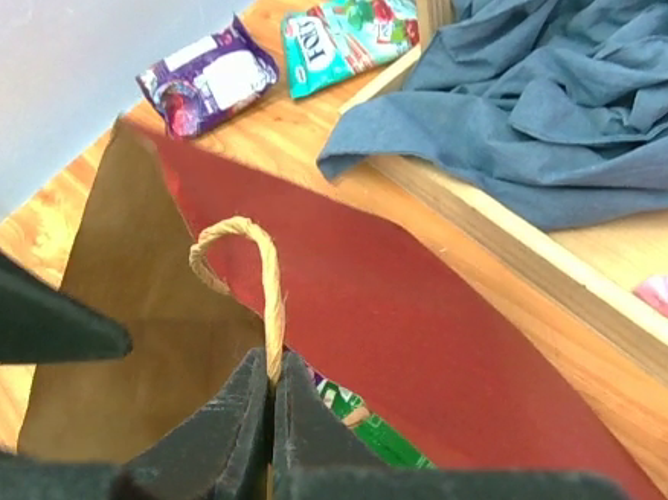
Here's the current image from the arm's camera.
Operator: Could you estimate how far the low wooden shelf located at (534, 269) is from the camera? (Unit: millimeters) Return JSON.
Robot: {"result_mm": 465}
Operator: Could you estimate how far pixel (606, 269) is from the camera? (Unit: millimeters) Return JSON.
Robot: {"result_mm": 477}
Operator: Could you estimate how far pixel (432, 148) is from the camera? (Unit: millimeters) Return JSON.
Robot: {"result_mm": 493}
Operator: Could you estimate how far pixel (0, 194) is from the camera? (Unit: millimeters) Return JSON.
Robot: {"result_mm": 712}
Operator: Could you estimate how far pixel (667, 272) is from the camera? (Unit: millimeters) Return JSON.
Robot: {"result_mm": 465}
